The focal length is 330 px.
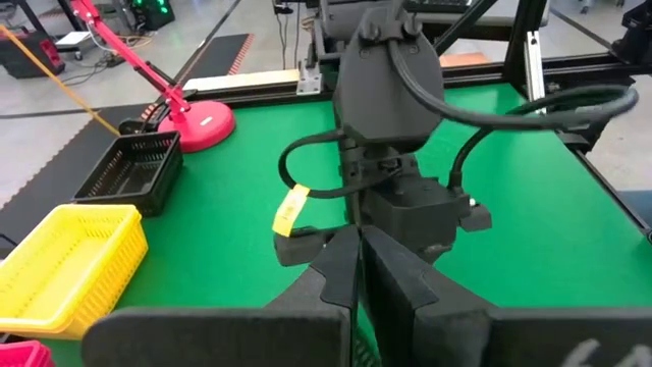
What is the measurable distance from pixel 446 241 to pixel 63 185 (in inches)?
92.38

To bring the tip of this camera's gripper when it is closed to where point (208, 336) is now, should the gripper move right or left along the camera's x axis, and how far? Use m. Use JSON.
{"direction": "left", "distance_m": 0.023}

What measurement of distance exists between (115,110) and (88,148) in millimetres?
579

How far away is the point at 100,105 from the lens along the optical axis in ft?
8.954

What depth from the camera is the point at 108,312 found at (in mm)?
371

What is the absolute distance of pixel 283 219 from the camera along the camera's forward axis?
23.7 cm

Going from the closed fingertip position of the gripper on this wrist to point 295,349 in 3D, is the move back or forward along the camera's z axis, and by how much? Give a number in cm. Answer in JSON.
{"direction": "back", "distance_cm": 7.3}

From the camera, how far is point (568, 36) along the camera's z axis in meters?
3.033

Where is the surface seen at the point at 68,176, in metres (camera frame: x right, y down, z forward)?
(-1.563, -0.061, 1.964)

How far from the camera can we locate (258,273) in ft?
1.304

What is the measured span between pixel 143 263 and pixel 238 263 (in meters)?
0.130

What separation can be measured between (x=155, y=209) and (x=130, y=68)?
3503 millimetres

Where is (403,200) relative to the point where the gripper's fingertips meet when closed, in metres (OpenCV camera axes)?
(0.039, -0.010, 0.105)

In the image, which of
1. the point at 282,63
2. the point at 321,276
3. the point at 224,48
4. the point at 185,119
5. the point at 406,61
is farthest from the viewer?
the point at 224,48

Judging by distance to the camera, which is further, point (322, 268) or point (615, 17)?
point (615, 17)

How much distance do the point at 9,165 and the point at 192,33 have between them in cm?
249.4

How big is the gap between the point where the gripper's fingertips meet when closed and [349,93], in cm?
10.5

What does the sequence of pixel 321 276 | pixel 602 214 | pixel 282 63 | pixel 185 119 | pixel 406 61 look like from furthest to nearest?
pixel 282 63
pixel 185 119
pixel 602 214
pixel 406 61
pixel 321 276

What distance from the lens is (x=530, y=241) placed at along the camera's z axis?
392 millimetres

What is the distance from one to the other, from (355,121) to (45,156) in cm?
277.8

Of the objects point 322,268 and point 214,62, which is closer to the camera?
point 322,268

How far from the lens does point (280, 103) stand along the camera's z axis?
70.4 cm

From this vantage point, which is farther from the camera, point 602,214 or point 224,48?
point 224,48

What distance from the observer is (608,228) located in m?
0.394

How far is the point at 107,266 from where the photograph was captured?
359mm

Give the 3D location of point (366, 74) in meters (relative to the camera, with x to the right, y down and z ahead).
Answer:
(0.021, -0.063, 0.187)

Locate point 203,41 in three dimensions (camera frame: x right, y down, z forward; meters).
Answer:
(-1.399, -1.622, 3.656)
